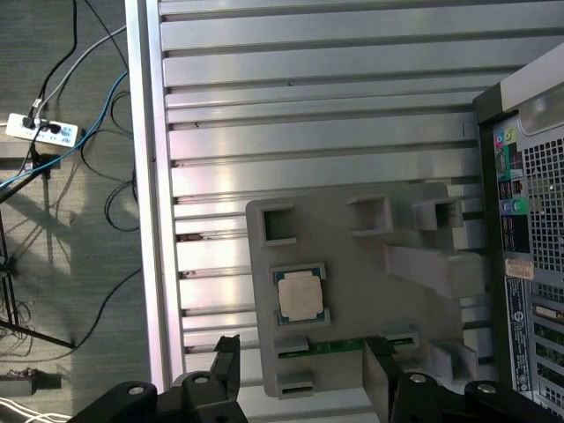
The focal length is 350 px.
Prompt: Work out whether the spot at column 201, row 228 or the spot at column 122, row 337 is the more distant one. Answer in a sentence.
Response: Measured from the camera, the farther of the spot at column 201, row 228 and the spot at column 122, row 337 is the spot at column 122, row 337.

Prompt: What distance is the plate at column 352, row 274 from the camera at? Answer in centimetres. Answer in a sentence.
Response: The distance from the camera to the plate at column 352, row 274 comes out to 37 cm.

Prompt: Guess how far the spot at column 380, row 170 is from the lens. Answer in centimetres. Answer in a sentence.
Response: Relative to the camera, the spot at column 380, row 170 sits at a depth of 38 cm.

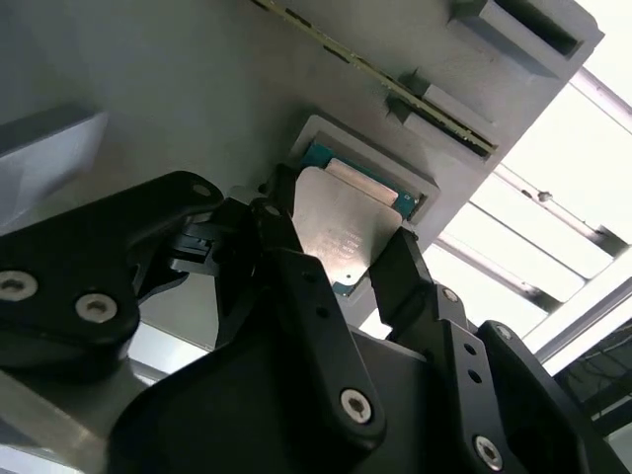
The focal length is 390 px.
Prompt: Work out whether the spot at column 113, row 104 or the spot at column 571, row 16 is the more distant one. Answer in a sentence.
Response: Measured from the camera, the farther of the spot at column 113, row 104 and the spot at column 571, row 16 is the spot at column 113, row 104.

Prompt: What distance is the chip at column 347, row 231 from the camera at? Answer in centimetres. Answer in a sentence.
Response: The distance from the camera to the chip at column 347, row 231 comes out to 14 cm.

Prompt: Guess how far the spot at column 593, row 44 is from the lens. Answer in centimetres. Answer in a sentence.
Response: Relative to the camera, the spot at column 593, row 44 sits at a depth of 11 cm.

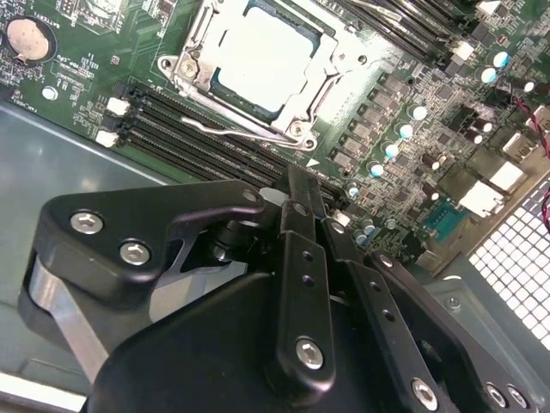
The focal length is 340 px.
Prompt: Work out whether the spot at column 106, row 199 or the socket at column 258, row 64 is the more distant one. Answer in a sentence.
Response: Measured from the camera, the farther of the spot at column 106, row 199 and the socket at column 258, row 64 is the socket at column 258, row 64.

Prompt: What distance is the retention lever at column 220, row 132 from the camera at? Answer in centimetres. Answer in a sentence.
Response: The distance from the camera to the retention lever at column 220, row 132 comes out to 21 cm.

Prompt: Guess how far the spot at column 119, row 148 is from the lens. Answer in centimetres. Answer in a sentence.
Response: Relative to the camera, the spot at column 119, row 148 sits at a depth of 21 cm.

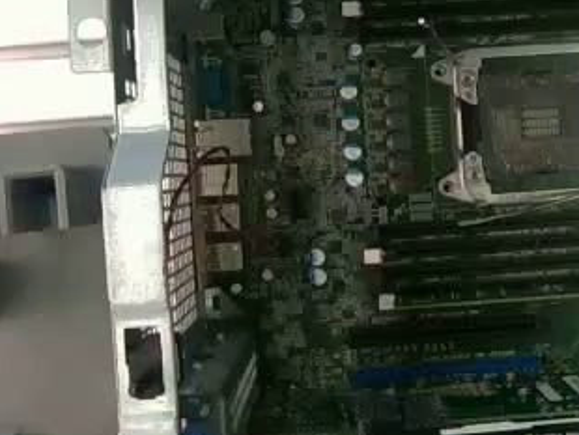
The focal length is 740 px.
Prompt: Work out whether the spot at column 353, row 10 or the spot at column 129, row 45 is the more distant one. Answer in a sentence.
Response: Measured from the camera, the farther of the spot at column 353, row 10 and the spot at column 129, row 45 is the spot at column 353, row 10.

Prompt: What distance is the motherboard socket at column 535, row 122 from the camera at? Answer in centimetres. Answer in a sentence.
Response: The distance from the camera to the motherboard socket at column 535, row 122 comes out to 35 cm.

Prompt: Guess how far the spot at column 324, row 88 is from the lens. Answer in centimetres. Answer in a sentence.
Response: Relative to the camera, the spot at column 324, row 88 sits at a depth of 35 cm.

